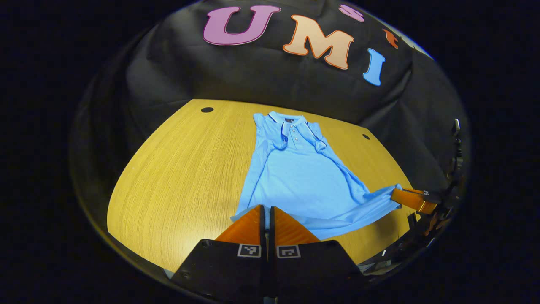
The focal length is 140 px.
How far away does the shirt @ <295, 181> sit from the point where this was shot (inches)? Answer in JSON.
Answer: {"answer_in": 11.2}
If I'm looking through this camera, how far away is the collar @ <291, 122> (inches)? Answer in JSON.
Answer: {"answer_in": 20.1}
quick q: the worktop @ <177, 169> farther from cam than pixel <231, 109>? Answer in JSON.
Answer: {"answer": false}
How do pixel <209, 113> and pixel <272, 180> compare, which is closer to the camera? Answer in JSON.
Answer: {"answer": "pixel <272, 180>"}
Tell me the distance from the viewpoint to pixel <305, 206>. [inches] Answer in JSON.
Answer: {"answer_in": 9.4}
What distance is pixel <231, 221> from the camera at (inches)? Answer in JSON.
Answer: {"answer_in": 7.7}
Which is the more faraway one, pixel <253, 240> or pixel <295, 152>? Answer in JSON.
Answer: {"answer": "pixel <295, 152>"}
